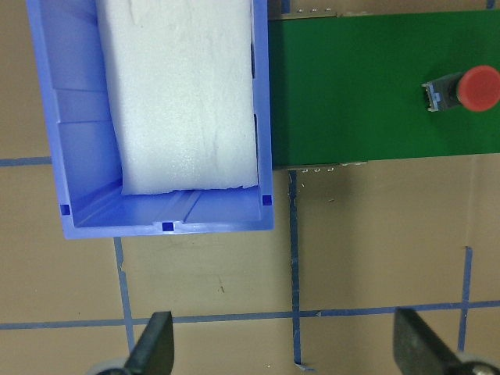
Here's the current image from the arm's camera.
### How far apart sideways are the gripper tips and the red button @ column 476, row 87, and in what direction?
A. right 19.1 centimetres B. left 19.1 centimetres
A

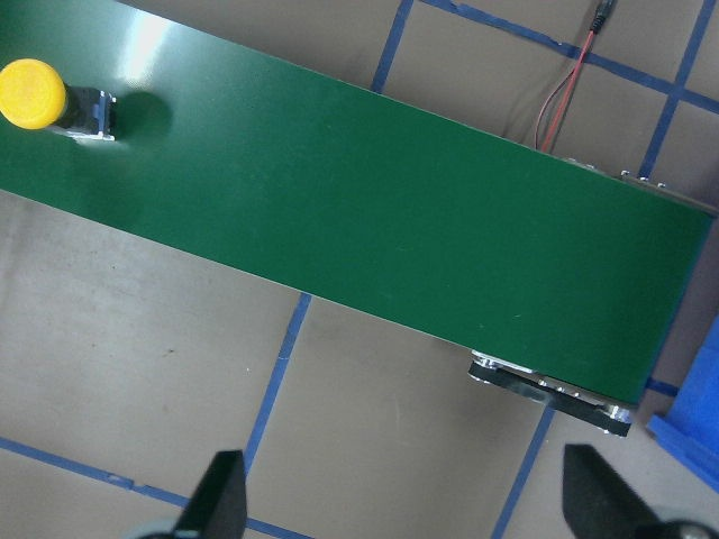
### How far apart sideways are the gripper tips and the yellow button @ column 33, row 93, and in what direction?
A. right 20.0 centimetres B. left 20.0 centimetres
B

